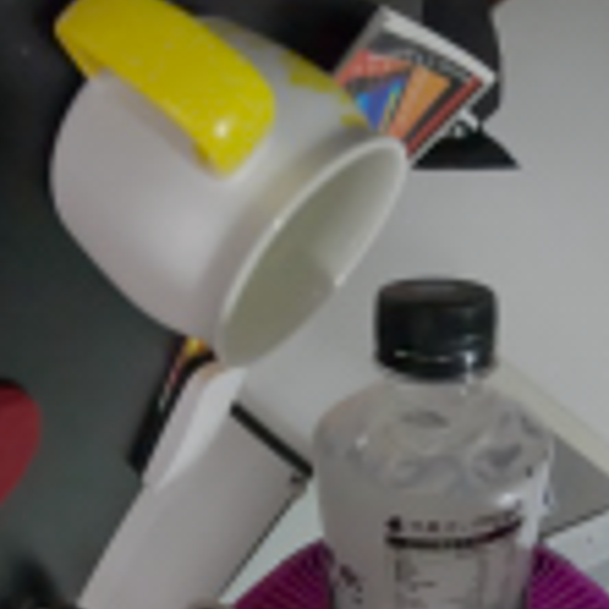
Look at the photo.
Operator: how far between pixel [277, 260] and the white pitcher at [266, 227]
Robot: 6.7 cm
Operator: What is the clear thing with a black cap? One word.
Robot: Bottle
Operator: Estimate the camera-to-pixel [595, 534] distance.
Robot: 93.7 cm
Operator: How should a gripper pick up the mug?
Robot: Grip it firmly by the handle and turn it upright, as it's tilted on its side.
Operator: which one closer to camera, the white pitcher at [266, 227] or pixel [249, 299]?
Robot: the white pitcher at [266, 227]
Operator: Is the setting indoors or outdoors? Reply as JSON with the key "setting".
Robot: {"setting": "indoors"}
